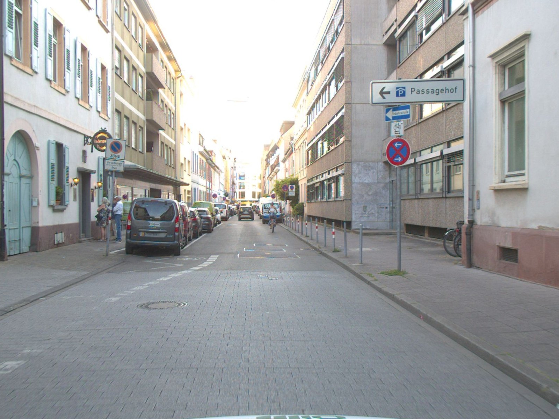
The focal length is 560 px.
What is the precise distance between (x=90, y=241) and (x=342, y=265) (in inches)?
436

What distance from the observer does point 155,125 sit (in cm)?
3650

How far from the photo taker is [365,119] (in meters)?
30.9

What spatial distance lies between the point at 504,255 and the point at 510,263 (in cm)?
43

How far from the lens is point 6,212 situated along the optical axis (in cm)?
1489

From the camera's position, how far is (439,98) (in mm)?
12114

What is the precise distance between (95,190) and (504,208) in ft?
54.7

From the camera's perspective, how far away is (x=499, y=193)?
11.9 m

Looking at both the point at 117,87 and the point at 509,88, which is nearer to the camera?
the point at 509,88

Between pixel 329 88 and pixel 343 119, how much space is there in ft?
23.5

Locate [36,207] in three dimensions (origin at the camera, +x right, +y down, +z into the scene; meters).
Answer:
(-7.31, -0.06, 16.86)

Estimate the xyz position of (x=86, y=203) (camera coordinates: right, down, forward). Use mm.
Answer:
(-7578, -219, 22048)

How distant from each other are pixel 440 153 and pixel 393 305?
43.3 feet

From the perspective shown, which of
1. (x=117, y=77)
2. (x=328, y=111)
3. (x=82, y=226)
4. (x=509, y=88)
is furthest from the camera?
(x=328, y=111)

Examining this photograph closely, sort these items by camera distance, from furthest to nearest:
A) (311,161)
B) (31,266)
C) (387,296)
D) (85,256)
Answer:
(311,161) → (85,256) → (31,266) → (387,296)

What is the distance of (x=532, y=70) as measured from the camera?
10.4m

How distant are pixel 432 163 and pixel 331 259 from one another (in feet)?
25.0

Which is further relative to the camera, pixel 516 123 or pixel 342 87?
pixel 342 87

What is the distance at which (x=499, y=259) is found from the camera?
463 inches

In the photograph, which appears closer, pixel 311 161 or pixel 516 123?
pixel 516 123

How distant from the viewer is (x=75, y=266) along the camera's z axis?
14.4 metres

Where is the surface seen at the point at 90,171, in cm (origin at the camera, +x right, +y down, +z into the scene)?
(-726, -139, 2158)

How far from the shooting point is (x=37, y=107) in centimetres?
1671
